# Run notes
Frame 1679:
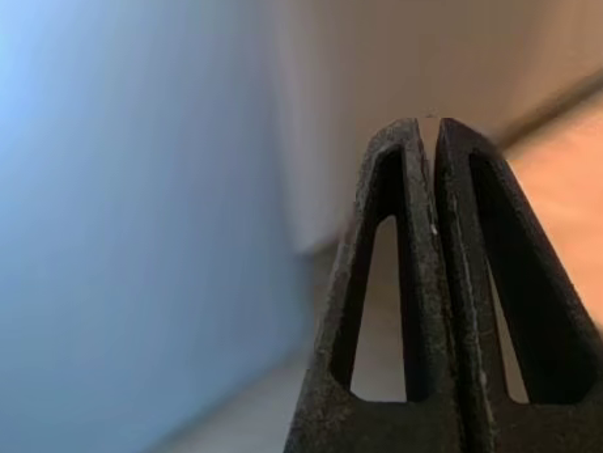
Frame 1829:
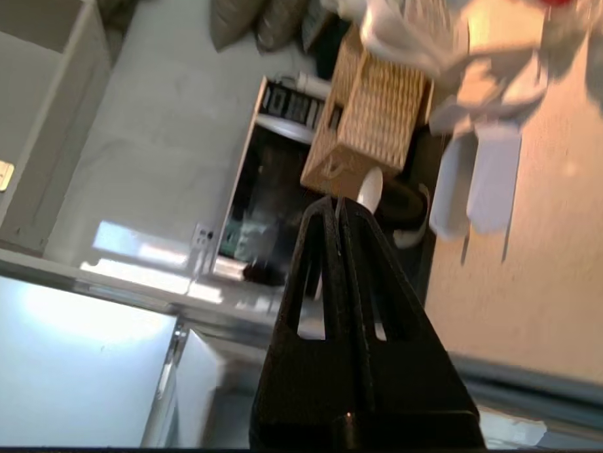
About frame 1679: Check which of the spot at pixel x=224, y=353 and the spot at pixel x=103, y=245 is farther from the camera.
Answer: the spot at pixel x=224, y=353
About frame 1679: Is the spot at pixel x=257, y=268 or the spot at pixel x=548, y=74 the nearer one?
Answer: the spot at pixel x=257, y=268
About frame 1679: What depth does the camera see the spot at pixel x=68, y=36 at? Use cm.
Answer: 68.9 centimeters
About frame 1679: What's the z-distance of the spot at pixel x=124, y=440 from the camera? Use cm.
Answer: 105.1 centimeters
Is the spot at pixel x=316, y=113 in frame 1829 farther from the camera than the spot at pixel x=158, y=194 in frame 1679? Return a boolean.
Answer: true
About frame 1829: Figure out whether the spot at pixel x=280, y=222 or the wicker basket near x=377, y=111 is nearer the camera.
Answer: the wicker basket near x=377, y=111
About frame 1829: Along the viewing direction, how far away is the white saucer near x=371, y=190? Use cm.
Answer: 70.1 centimeters
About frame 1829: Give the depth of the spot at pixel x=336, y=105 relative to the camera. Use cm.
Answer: 107.5 centimeters
